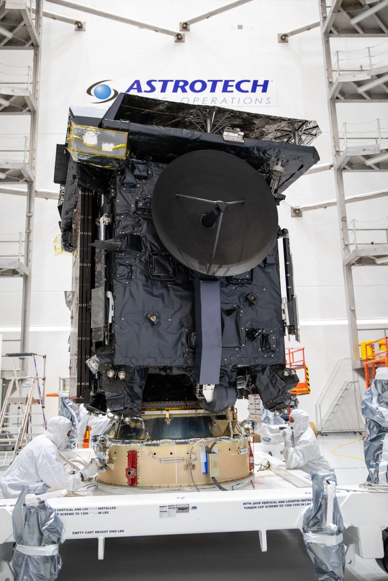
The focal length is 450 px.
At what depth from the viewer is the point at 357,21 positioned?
14216 mm

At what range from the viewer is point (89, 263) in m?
5.21

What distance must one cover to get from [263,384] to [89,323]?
2049mm

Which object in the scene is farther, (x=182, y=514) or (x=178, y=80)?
(x=178, y=80)

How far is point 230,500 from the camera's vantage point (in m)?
3.46

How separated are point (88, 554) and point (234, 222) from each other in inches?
136

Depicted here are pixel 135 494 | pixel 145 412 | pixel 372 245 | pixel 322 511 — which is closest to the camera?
pixel 322 511

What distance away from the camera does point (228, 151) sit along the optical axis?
4.98 metres

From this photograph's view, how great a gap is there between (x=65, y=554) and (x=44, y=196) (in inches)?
505

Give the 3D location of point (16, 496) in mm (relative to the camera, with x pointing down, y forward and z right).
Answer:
(2389, 5265, -2058)

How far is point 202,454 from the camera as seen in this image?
14.4 feet

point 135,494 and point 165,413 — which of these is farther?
point 165,413

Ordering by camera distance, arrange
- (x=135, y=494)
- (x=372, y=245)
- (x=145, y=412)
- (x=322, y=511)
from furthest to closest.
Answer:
(x=372, y=245)
(x=145, y=412)
(x=135, y=494)
(x=322, y=511)

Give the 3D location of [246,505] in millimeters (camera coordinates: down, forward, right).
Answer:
(1643, 3464, 398)

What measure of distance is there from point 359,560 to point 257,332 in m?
2.25

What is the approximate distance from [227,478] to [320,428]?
11.4 metres

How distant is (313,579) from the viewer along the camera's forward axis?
351 centimetres

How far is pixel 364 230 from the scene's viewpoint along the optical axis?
15755 mm

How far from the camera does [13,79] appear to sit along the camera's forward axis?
1583 cm

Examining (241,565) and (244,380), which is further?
(244,380)

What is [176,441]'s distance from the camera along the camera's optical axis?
4.36 m

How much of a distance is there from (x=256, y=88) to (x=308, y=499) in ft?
51.5

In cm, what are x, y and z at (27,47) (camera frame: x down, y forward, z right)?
(-794, 1471, -542)
